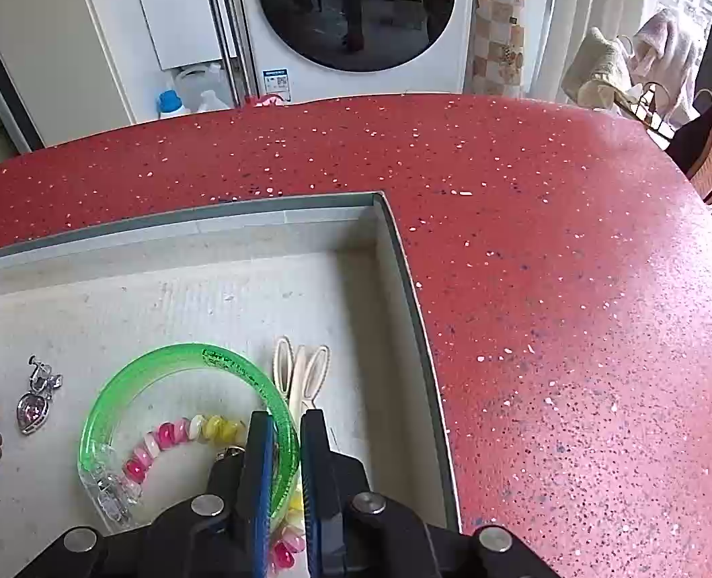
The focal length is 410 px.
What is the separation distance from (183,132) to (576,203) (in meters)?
0.288

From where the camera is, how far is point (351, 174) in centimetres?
24.7

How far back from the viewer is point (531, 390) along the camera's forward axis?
0.546 ft

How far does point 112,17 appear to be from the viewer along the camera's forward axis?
65.5 centimetres

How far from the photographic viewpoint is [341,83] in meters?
1.078

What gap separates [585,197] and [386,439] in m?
0.212

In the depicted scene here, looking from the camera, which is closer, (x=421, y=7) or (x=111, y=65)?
(x=111, y=65)

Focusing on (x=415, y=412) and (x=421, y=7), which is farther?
(x=421, y=7)

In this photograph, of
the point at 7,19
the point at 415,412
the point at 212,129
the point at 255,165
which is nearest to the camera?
the point at 415,412

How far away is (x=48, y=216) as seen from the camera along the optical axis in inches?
9.12

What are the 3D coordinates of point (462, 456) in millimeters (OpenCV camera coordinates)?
(44, 64, 149)

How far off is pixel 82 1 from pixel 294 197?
2.623ft

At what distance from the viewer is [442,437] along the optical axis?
119 mm

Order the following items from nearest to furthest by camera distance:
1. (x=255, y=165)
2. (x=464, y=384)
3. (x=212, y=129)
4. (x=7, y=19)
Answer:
(x=464, y=384), (x=255, y=165), (x=212, y=129), (x=7, y=19)

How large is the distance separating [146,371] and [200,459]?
4.0 centimetres

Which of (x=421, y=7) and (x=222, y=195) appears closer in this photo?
(x=222, y=195)

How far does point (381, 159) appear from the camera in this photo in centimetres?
25.7

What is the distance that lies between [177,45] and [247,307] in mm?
1111

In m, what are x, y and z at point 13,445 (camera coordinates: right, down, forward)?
(-0.156, 0.071, 0.132)

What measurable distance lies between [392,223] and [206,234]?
8.6cm

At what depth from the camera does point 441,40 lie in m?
0.995

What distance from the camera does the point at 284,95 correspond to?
1.090 m

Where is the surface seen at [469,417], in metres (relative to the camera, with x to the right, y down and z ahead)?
(0.048, 0.051, 0.159)
